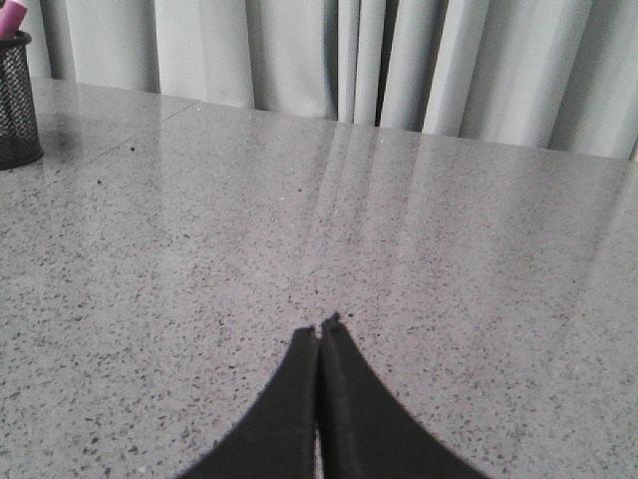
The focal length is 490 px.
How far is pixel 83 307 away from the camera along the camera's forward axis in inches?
9.64

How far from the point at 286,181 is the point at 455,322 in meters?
0.22

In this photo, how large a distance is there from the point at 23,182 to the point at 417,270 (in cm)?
29.5

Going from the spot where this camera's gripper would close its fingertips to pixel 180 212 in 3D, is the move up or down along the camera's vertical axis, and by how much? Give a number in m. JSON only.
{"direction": "up", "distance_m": 0.044}

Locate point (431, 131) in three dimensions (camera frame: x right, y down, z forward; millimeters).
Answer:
(147, -133, 664)

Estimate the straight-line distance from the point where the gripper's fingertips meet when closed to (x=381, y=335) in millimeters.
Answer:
138

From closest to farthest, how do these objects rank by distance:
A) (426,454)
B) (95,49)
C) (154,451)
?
1. (426,454)
2. (154,451)
3. (95,49)

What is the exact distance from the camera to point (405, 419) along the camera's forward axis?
0.246ft

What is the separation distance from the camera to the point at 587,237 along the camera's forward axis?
0.39 m

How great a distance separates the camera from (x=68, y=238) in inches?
11.92

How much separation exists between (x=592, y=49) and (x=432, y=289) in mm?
473

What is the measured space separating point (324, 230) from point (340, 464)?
0.29 meters

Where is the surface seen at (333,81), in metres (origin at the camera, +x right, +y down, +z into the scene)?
(0.015, -0.203, 0.672)

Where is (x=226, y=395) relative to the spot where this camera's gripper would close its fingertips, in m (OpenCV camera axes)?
(-0.041, 0.037, 0.087)

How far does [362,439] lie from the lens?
0.227 ft

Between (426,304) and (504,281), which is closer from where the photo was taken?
(426,304)

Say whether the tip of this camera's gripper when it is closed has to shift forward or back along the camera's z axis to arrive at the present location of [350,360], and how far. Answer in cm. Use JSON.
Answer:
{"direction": "back", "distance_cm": 2.4}

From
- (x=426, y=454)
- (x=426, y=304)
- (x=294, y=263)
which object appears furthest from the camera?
(x=294, y=263)

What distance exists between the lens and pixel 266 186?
0.42m

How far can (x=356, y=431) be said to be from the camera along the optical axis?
2.81 inches

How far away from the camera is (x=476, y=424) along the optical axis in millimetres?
205

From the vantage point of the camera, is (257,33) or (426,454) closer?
(426,454)

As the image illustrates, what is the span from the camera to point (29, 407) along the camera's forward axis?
0.620 feet

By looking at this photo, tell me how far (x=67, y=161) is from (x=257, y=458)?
0.41 metres

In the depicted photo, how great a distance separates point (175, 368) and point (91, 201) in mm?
188

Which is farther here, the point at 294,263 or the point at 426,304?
the point at 294,263

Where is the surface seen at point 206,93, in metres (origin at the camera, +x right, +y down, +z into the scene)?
(-0.157, -0.184, 0.663)
